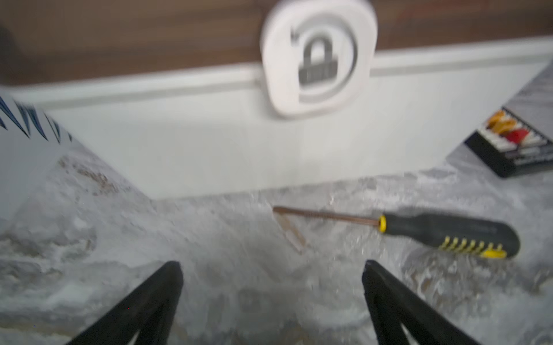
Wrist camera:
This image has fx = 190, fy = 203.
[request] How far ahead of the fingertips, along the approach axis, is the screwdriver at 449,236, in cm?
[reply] 5.1 centimeters
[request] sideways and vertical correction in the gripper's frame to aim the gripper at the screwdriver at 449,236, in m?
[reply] right by 0.139 meters, then down by 0.028 meters
